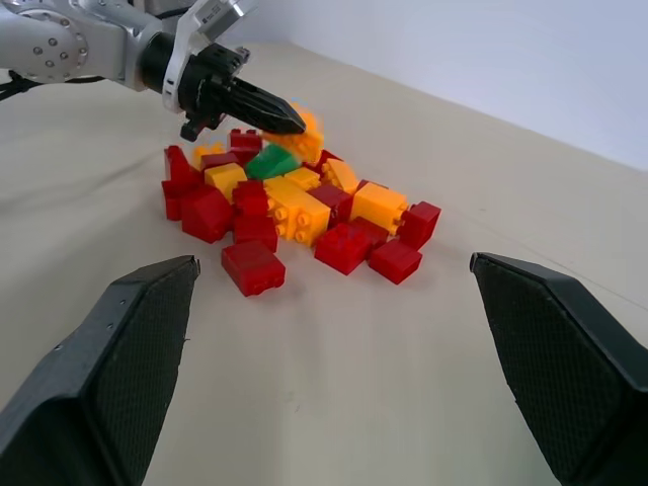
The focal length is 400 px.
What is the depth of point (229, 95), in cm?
31.7
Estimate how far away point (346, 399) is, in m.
0.218
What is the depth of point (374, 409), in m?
0.214
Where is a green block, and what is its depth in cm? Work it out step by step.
Pixel: (275, 161)
Endpoints: (246, 171), (291, 153)
Apparent size = sqrt((291 - 246)^2 + (171 - 153)^2) = 48 px
Real size ≈ 4.2 cm
Distance = focal length * real size / apparent size = 400 * 4.2 / 48 = 35.0 cm
